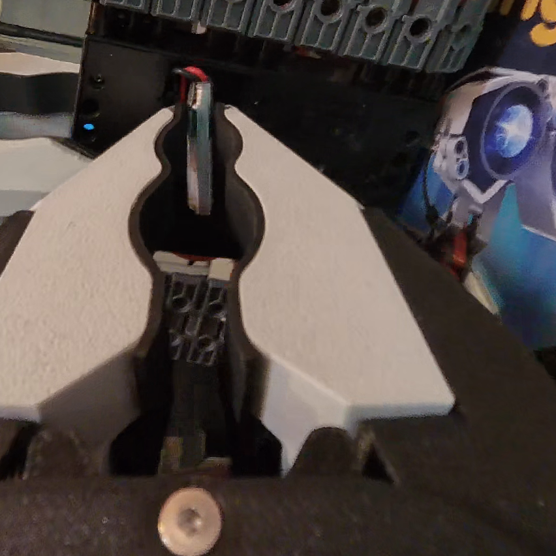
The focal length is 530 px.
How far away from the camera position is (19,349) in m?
0.069

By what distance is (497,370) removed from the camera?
3.04 inches

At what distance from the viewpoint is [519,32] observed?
136 mm

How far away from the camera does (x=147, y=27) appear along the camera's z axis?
131 millimetres

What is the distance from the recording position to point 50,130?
0.175 meters

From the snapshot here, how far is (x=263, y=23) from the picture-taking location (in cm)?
13.0
